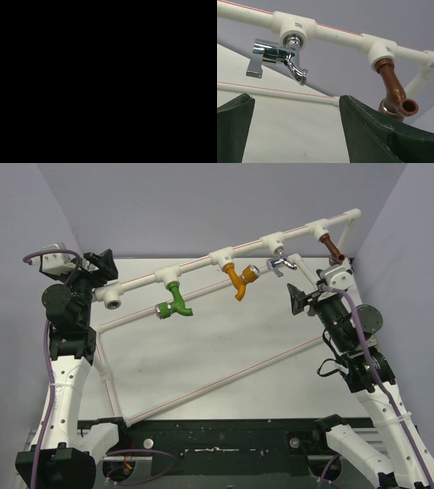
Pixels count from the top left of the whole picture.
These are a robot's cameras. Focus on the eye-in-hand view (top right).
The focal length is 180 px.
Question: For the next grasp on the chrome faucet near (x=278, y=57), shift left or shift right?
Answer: left

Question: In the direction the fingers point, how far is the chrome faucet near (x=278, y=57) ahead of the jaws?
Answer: 6.6 centimetres

